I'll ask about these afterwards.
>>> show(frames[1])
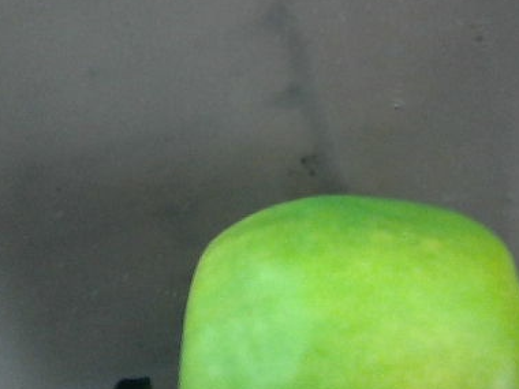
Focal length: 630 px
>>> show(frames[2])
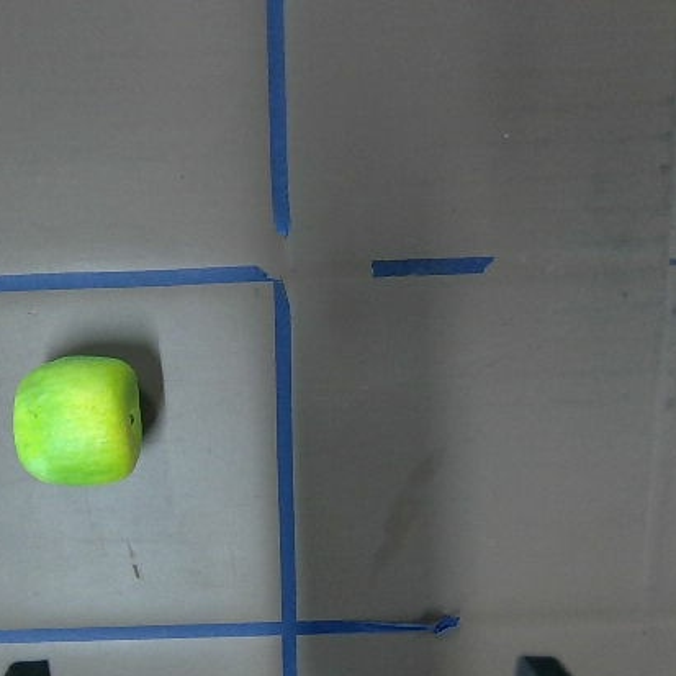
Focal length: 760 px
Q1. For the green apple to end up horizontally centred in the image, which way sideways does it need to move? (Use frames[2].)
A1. Right

